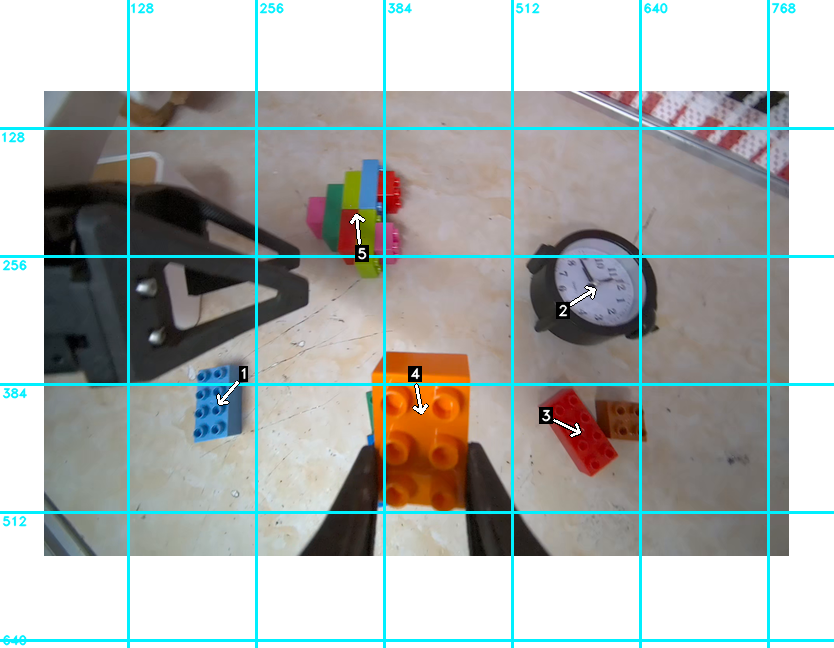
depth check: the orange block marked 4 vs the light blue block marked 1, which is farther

the light blue block

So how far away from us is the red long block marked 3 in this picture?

approximately 9.4 inches

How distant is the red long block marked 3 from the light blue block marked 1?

approximately 13.4 inches

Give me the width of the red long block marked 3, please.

approximately 1.4 inches

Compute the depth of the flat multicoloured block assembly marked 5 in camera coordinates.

approximately 11.5 inches

